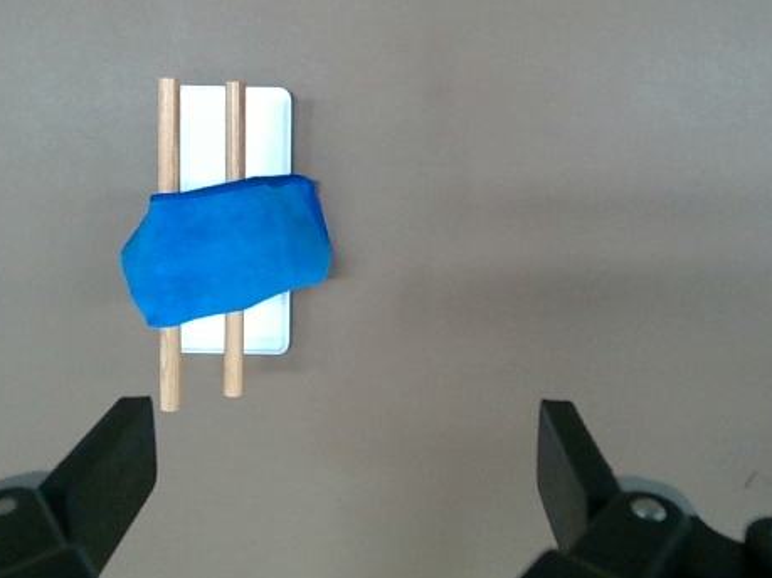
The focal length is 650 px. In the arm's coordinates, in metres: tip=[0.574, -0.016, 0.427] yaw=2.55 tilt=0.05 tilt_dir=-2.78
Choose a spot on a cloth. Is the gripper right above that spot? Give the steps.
Cloth: pixel (211, 249)
Where the gripper would land: (362, 241)
Gap right in the image ≈ -0.107 m
Gap up in the image ≈ 0.011 m
Image right, in the arm's axes = (cos(yaw), sin(yaw)) = (cos(2.55), sin(2.55)) = (-0.830, 0.558)
Image up, in the arm's axes = (-sin(yaw), cos(yaw)) = (-0.558, -0.830)
Move = gap right * image right + gap up * image up = -0.107 * (-0.830, 0.558) + 0.011 * (-0.558, -0.830) = (0.083, -0.069) m
New position = tip + move = (0.574, -0.016) + (0.083, -0.069) = (0.657, -0.085) m
Length of the move = sqrt(0.083^2 + (-0.069)^2) = 0.108 m
Lined up (within 0.02 m)? 0.108 >= 0.02, so no
